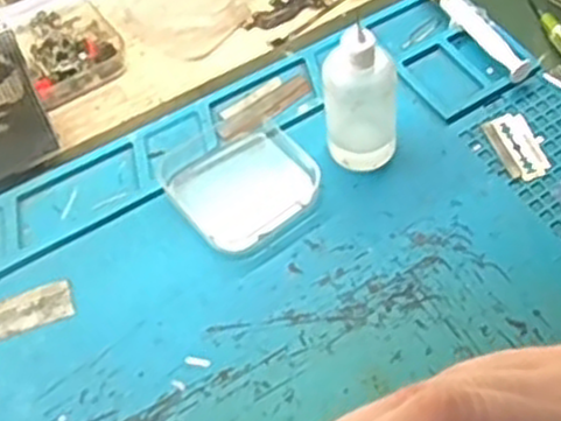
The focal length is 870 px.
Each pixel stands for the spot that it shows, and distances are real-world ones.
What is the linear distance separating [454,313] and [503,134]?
0.359 ft

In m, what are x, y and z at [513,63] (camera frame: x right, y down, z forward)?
(0.128, -0.081, 0.461)

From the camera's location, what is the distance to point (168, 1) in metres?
0.52

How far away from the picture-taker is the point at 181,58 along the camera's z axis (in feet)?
1.66

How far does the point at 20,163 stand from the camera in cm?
45.8

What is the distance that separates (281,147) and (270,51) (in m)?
0.08

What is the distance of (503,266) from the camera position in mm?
401

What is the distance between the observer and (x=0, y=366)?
0.40 meters

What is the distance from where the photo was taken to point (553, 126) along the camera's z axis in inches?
17.58

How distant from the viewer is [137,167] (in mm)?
454

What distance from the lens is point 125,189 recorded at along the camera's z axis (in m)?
0.45

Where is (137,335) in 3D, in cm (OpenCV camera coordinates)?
(-6.0, 5.5, 40.4)

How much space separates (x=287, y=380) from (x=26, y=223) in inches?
5.95

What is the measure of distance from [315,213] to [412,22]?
0.14 m

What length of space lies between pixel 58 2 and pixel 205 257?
194 mm

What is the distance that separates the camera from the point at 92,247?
1.417 feet

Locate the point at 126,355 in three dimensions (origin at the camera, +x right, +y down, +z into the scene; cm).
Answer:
(-6.4, 6.2, 40.0)

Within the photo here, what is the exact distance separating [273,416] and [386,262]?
8.9cm
